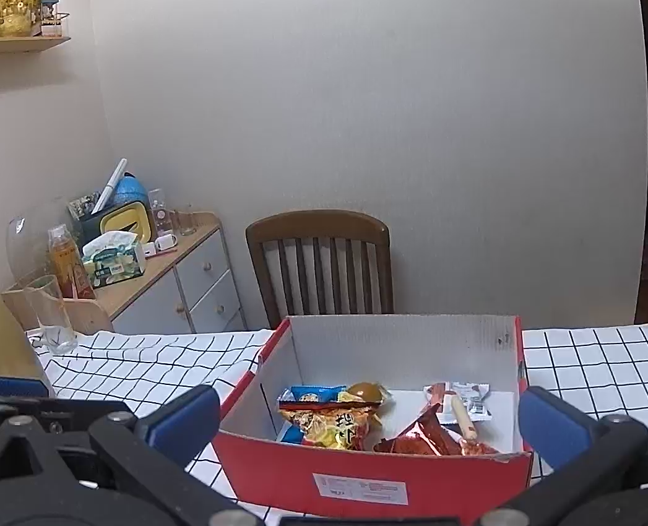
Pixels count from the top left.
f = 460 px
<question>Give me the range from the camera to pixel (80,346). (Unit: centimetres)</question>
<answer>78.6 centimetres</answer>
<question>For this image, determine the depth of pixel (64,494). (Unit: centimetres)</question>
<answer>5.6 centimetres</answer>
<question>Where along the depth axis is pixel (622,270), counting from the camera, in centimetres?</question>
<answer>116.9 centimetres</answer>
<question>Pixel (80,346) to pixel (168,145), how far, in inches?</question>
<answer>28.6 inches</answer>
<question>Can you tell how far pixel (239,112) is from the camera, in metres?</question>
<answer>1.232 metres</answer>
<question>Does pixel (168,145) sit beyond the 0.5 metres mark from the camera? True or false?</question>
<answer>true</answer>
